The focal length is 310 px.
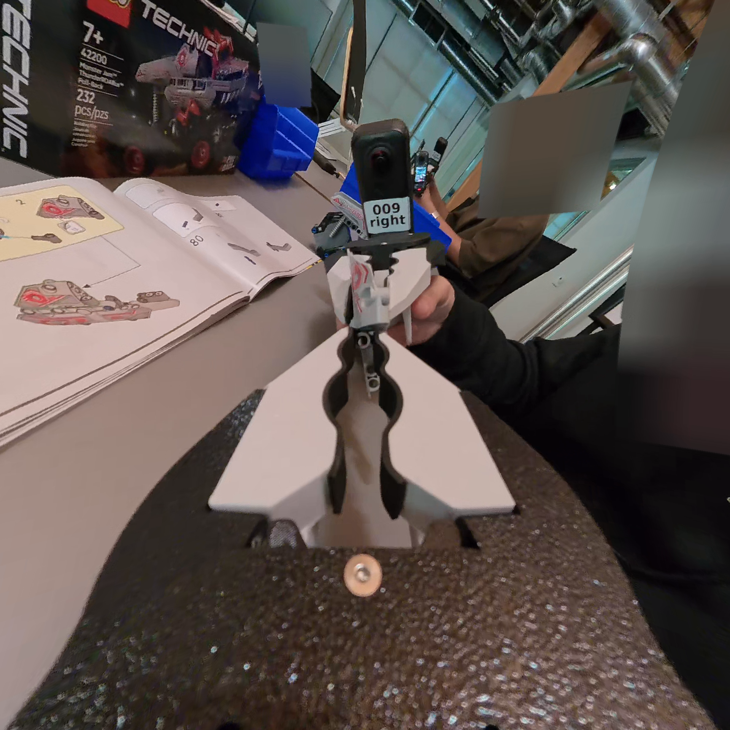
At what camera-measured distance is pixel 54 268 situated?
6.50 inches

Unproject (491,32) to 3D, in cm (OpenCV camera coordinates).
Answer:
(184.1, -485.0, 447.3)

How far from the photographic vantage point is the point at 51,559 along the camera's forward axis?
0.325 ft

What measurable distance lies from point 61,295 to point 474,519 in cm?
21.4

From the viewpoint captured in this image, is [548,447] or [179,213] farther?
[548,447]

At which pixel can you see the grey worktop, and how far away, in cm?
[130, 426], 13.9 cm

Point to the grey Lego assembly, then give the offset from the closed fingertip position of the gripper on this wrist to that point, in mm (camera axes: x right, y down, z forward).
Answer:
(367, 300), offset (1, -15, -15)

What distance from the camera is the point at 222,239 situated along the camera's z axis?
10.33 inches

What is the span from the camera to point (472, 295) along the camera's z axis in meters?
1.27

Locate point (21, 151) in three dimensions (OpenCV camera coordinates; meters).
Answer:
(-0.225, -0.140, 0.201)

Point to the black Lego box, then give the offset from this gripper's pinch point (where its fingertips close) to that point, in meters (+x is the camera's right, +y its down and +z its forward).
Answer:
(118,87), offset (-0.173, -0.181, 0.062)

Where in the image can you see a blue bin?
(276, 146)

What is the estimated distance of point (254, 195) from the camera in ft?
1.40

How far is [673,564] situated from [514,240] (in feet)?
3.68

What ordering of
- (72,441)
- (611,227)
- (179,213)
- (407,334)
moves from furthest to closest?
(611,227)
(179,213)
(407,334)
(72,441)

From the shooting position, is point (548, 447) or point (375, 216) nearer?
point (375, 216)

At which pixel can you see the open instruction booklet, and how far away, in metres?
(118,276), 0.183 metres

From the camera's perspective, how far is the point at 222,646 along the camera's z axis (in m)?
0.04

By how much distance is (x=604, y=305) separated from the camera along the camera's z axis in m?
0.77

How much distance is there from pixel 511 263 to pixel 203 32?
47.12 inches

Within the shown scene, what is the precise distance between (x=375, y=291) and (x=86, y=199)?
210mm

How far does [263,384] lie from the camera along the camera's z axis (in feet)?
0.67
